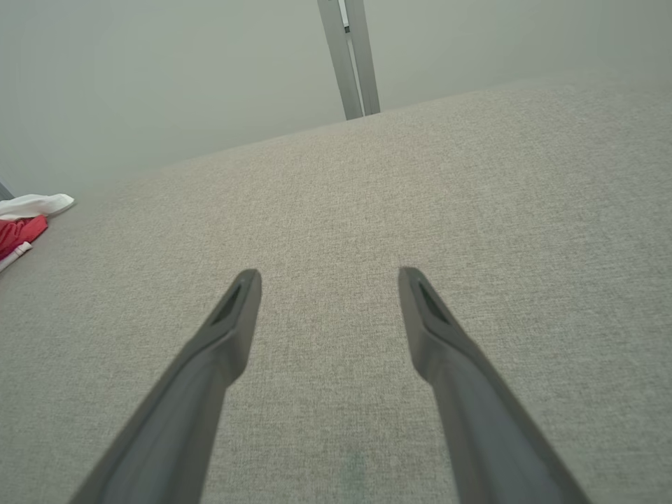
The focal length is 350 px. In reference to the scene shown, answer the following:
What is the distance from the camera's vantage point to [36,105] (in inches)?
28.94

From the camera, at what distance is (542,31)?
0.619 m

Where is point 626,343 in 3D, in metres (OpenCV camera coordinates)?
(0.141, 0.044, 0.171)

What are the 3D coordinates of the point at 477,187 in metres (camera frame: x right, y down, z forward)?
(0.108, -0.049, 0.269)

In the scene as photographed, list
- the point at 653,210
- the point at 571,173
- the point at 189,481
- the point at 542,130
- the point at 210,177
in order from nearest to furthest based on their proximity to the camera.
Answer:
the point at 189,481 → the point at 653,210 → the point at 571,173 → the point at 542,130 → the point at 210,177

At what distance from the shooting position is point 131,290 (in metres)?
0.285

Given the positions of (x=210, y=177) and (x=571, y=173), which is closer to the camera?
(x=571, y=173)

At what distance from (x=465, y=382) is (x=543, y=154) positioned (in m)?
0.272

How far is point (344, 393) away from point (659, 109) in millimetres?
352

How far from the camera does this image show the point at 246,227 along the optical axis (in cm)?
30.5

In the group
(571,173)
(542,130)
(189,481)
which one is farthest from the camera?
(542,130)

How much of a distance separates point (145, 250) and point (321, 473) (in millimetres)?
259

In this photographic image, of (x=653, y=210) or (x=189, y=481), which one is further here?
(x=653, y=210)

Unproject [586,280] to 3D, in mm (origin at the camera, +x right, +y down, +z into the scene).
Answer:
(139, 16, 197)

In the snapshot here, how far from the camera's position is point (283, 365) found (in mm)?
204

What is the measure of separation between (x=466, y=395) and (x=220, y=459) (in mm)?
163

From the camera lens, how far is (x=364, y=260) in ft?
0.796

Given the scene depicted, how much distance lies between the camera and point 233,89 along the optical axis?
0.706 m

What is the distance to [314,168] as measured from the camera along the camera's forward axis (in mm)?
353

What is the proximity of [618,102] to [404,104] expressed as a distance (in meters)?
0.456

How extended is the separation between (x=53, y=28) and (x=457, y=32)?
0.782 meters

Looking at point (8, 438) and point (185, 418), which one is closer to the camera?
point (185, 418)

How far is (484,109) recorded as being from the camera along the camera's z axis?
36.6 cm
